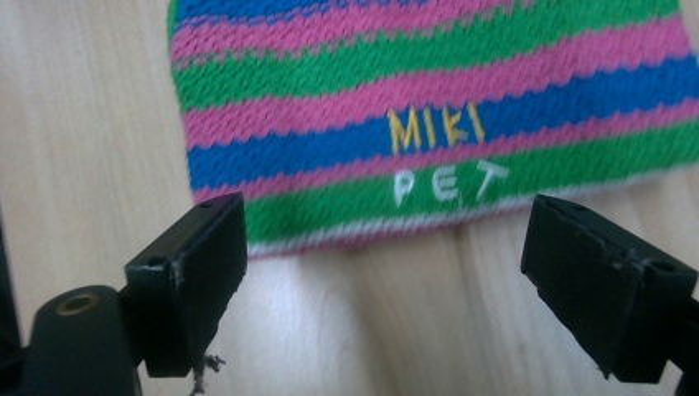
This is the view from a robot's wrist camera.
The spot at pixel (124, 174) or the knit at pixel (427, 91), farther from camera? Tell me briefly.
Looks like the spot at pixel (124, 174).
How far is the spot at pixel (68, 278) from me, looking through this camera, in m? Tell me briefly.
0.142 m.
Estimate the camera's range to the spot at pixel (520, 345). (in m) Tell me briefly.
It's 0.126 m away.
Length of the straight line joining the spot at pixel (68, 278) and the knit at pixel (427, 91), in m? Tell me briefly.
0.156 m or so.
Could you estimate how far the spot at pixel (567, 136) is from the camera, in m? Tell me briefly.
The spot at pixel (567, 136) sits about 0.118 m away.
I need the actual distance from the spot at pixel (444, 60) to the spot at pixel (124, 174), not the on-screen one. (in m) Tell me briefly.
Somewhere around 0.130 m.
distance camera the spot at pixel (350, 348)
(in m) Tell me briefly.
Estimated at 0.131 m.
